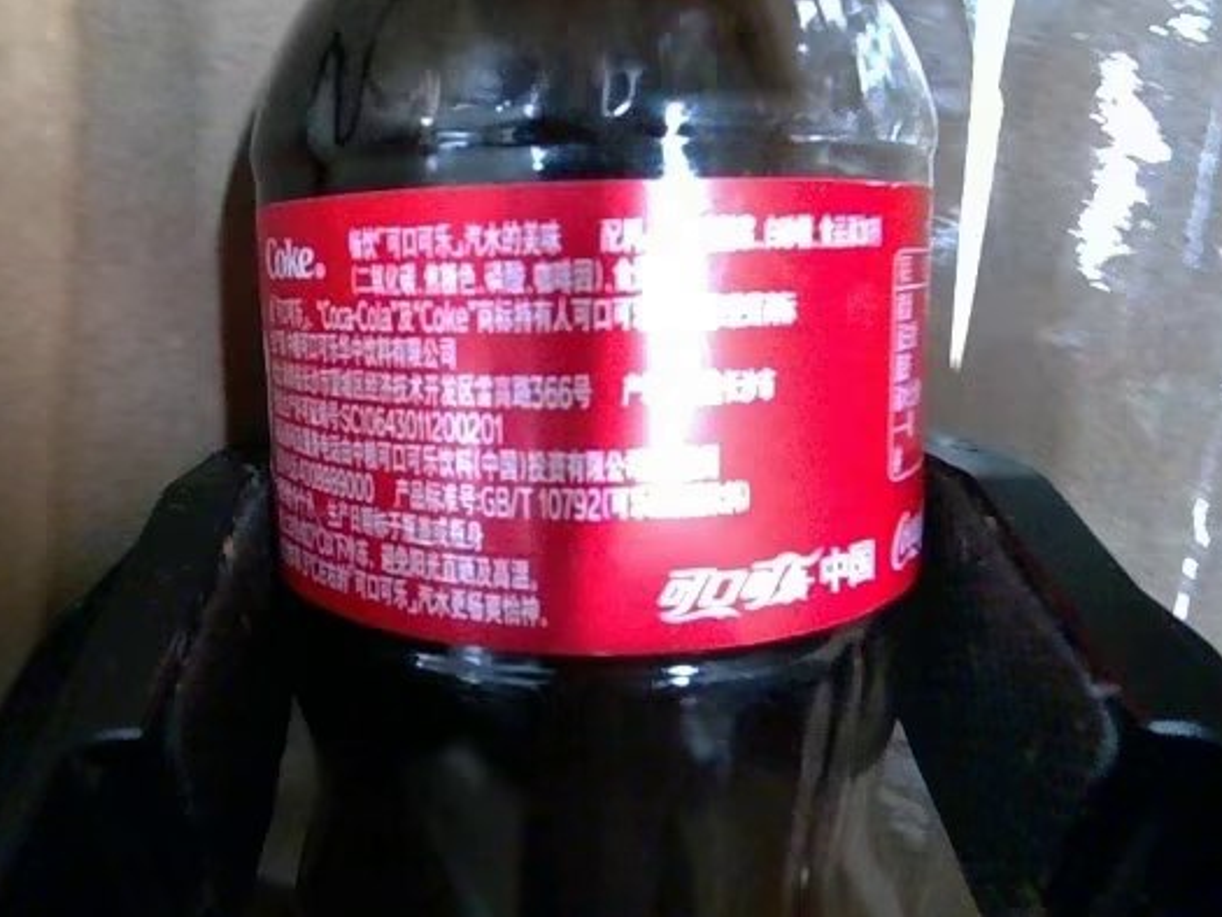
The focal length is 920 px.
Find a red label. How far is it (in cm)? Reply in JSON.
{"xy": [590, 415], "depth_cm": 6.1}
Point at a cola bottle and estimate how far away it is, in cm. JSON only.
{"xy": [594, 136], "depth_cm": 6.1}
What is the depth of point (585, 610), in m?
0.06
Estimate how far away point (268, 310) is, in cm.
7.4
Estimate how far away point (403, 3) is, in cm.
6.9
